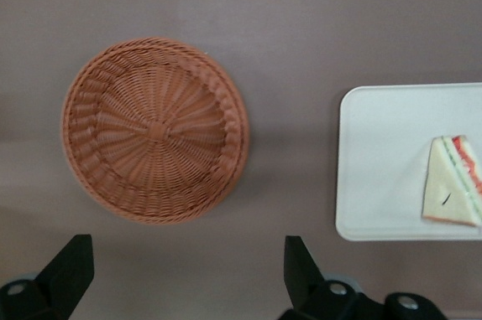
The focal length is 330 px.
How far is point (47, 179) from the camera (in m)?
0.583
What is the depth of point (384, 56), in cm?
50.9
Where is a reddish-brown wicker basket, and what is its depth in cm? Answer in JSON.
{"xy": [154, 129], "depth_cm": 54.0}
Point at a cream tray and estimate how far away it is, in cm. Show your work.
Position in the image: (381, 165)
Opposite edges: (408, 85), (408, 240)
Apparent span = 240 - 85 = 155 px
Actual span: about 26.6 cm
Depth = focal length * actual span / apparent span = 330 * 26.6 / 155 = 56.6 cm
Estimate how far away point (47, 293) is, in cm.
11.1
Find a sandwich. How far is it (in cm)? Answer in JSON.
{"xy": [452, 191], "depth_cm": 52.2}
